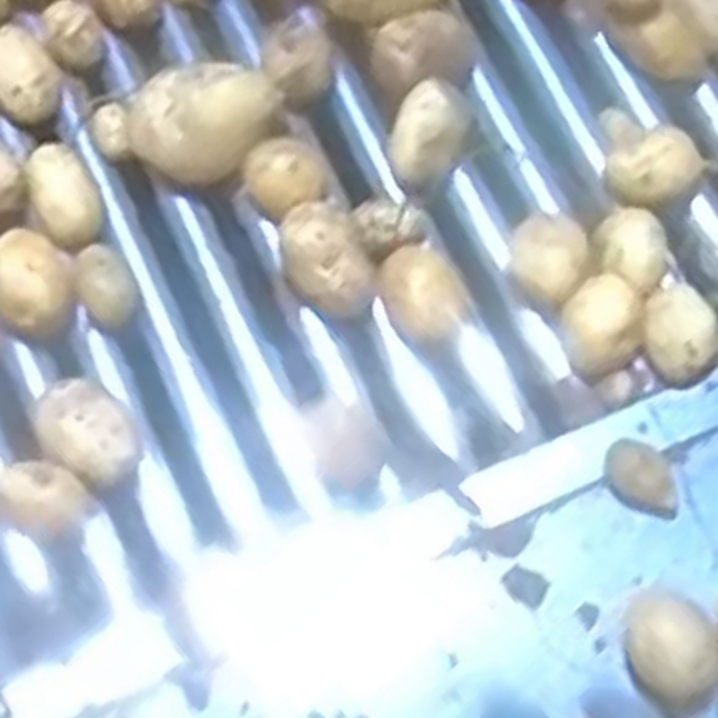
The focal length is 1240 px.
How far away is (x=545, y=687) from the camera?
508 millimetres

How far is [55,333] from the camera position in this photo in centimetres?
54.5

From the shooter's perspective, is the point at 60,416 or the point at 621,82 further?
the point at 621,82

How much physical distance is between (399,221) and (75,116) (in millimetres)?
161

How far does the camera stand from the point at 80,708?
50.0 centimetres

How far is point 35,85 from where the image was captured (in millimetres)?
558

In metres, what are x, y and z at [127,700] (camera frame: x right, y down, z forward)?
(-0.094, 0.139, 0.497)

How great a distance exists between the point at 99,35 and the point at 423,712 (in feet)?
1.11

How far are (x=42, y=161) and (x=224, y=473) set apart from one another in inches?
6.31

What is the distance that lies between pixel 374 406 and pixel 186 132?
0.14 m

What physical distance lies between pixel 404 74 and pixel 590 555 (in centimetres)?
22.8

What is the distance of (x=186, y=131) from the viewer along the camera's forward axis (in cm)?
54.0

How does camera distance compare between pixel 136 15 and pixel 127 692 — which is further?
pixel 136 15

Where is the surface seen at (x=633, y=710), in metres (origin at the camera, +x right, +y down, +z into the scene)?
(0.104, 0.134, 0.478)

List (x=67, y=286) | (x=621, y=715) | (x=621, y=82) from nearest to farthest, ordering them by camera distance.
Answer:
1. (x=621, y=715)
2. (x=67, y=286)
3. (x=621, y=82)

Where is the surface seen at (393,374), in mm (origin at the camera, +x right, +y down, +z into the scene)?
(15, 7, 548)

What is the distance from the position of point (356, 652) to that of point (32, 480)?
153 millimetres

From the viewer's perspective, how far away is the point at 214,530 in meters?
0.53

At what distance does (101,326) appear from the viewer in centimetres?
55.1

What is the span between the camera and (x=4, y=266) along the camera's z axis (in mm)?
520

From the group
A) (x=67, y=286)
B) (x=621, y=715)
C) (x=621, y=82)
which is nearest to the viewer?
(x=621, y=715)

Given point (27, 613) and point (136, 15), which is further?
point (136, 15)

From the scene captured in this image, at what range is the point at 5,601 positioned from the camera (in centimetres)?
50.4
